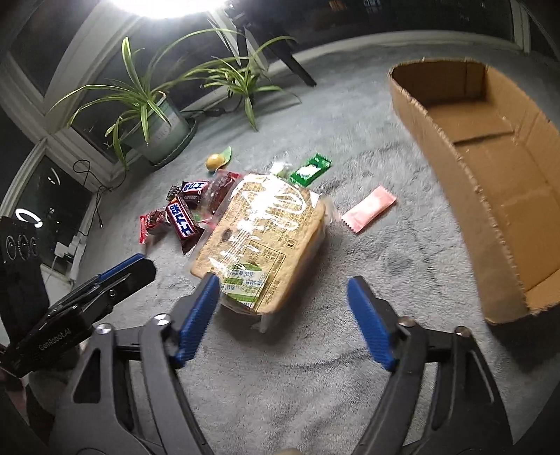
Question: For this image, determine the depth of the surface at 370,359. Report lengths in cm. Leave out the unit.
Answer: 12.3

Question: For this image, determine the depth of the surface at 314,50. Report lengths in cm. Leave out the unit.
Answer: 38.0

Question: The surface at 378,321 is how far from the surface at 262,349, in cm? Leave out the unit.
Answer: 12.2

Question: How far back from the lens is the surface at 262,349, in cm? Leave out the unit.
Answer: 15.9

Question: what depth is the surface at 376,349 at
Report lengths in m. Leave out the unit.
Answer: 0.068

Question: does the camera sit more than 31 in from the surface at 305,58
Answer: no

